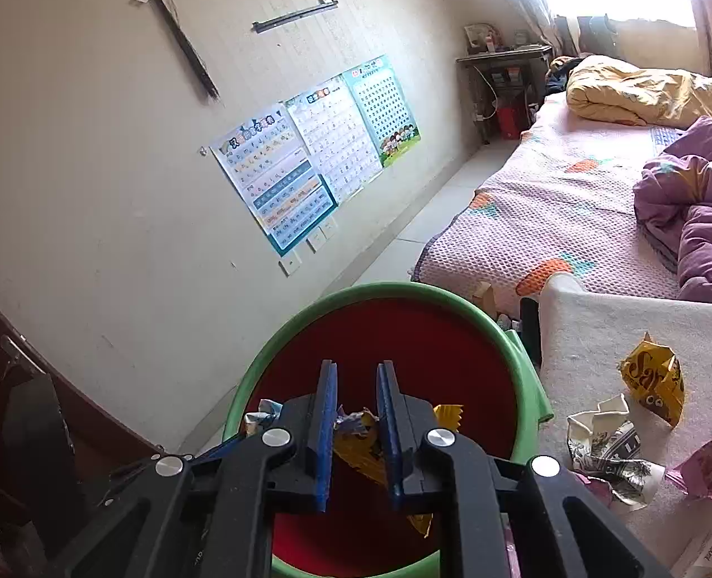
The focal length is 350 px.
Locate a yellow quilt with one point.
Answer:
(649, 88)

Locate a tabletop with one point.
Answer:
(688, 336)

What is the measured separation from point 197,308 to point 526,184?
126.2cm

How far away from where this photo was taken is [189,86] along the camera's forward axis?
1.000 meters

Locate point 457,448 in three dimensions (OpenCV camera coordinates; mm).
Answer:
(24, 37, 72)

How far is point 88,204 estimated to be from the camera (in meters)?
0.871

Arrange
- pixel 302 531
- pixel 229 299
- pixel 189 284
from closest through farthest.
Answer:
1. pixel 302 531
2. pixel 189 284
3. pixel 229 299

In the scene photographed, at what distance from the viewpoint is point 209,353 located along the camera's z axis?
4.289 feet

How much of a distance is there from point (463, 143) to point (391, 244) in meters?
1.051

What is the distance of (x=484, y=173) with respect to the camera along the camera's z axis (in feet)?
6.736

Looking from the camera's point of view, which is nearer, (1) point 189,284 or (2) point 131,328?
(2) point 131,328

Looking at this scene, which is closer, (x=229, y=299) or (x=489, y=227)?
(x=489, y=227)

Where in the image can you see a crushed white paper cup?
(611, 451)

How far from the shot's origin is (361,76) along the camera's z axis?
151.4cm

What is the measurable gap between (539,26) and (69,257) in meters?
2.945

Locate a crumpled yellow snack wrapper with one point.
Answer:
(653, 378)

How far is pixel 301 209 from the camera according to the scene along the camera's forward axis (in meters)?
1.471

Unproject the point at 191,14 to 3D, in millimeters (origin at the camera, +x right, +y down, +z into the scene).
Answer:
(-629, -1056, 891)

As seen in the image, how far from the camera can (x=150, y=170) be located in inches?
39.32

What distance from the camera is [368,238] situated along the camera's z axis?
5.859 feet

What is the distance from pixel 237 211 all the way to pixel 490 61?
84.90 inches

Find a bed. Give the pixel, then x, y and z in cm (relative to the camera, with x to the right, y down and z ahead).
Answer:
(537, 203), at (52.9, -25.0, 88.4)
